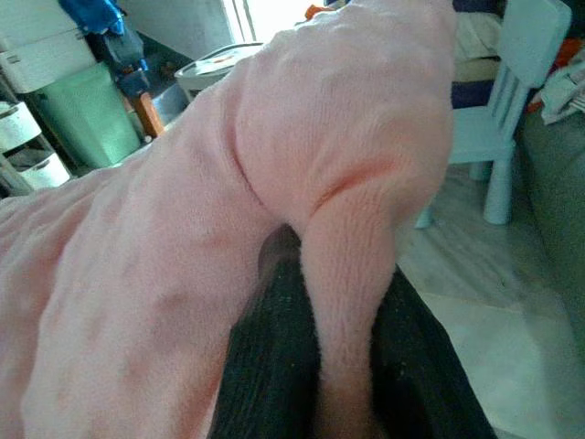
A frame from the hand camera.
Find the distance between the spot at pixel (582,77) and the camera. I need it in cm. 80 centimeters.
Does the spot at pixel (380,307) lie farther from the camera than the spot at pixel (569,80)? No.
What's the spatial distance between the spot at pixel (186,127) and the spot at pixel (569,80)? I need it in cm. 99 centimeters.
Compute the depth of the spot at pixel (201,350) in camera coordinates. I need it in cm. 9 centimeters.
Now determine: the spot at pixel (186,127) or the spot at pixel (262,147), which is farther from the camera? The spot at pixel (186,127).
